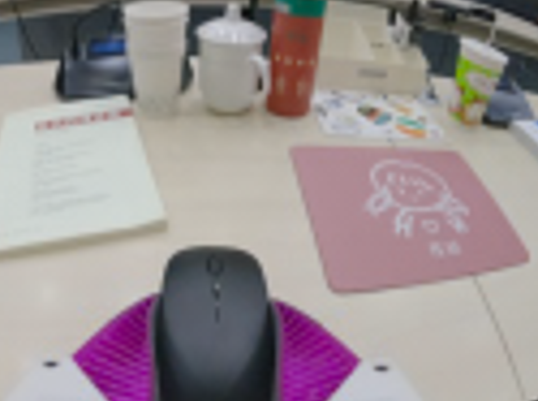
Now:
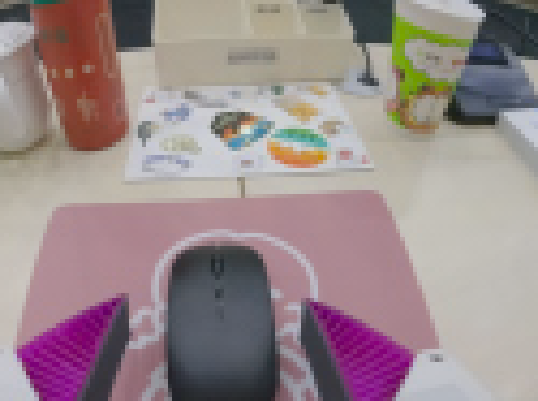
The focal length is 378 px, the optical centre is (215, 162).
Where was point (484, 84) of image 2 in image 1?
[499, 103]
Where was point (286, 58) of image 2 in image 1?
[391, 77]
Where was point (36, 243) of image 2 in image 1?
[288, 165]
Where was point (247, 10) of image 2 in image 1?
[367, 43]
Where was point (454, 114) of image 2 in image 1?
[485, 119]
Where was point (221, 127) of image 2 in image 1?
[365, 113]
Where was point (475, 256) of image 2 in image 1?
[510, 185]
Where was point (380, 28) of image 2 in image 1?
hidden
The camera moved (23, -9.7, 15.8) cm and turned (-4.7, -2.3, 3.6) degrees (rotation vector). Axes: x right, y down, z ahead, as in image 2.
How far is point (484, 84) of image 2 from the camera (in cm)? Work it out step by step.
In image 1: (499, 103)
Lens distortion: too large to triangulate
Estimated depth ~ 35.6 cm
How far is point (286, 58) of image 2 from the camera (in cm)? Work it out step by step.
In image 1: (391, 77)
Lens distortion: too large to triangulate
Estimated depth ~ 39.2 cm
